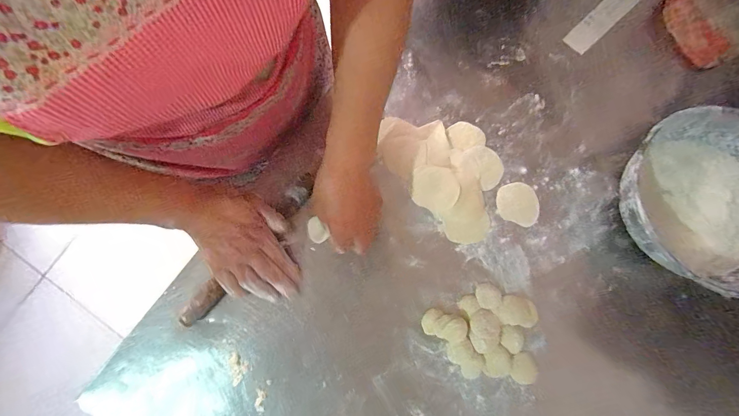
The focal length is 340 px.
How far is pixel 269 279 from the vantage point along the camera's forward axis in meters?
0.44

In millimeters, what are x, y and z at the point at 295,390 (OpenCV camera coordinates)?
(-96, 235, 436)

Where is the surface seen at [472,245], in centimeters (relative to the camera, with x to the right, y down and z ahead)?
(14.3, 5.2, 46.7)

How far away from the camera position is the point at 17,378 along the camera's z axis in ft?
4.72

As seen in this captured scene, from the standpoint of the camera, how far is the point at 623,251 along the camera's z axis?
46.2cm

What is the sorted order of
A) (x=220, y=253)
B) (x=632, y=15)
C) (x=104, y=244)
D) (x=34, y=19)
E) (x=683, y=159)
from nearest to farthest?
(x=34, y=19) < (x=220, y=253) < (x=683, y=159) < (x=632, y=15) < (x=104, y=244)

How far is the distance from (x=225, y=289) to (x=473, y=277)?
12.86 inches

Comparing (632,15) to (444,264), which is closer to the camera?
(444,264)

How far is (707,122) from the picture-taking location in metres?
0.44

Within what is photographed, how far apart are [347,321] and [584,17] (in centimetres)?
57.7

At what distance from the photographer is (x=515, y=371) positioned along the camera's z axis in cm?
42.9

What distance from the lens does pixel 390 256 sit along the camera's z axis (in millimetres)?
477

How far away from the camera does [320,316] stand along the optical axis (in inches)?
18.11

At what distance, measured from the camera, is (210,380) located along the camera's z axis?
441 mm

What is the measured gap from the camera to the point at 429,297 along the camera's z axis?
0.46 m

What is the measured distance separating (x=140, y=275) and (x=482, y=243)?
152.5 centimetres

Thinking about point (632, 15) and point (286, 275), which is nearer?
point (286, 275)

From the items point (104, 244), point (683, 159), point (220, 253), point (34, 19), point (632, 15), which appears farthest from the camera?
point (104, 244)

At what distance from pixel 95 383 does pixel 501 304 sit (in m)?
0.54

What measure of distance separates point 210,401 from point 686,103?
2.527ft

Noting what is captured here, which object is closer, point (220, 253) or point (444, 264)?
point (220, 253)

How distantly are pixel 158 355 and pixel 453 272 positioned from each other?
16.09 inches

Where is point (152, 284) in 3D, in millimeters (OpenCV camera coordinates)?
(-935, 331, 1456)
